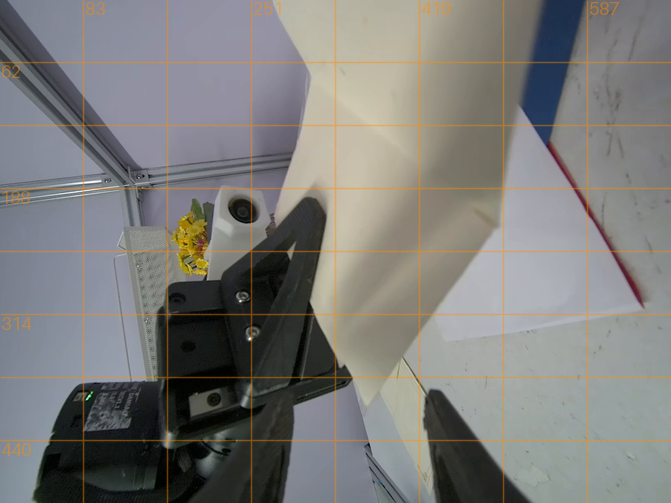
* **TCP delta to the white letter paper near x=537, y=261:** Right: 109 millimeters, up: 3 millimeters, forward: 87 millimeters
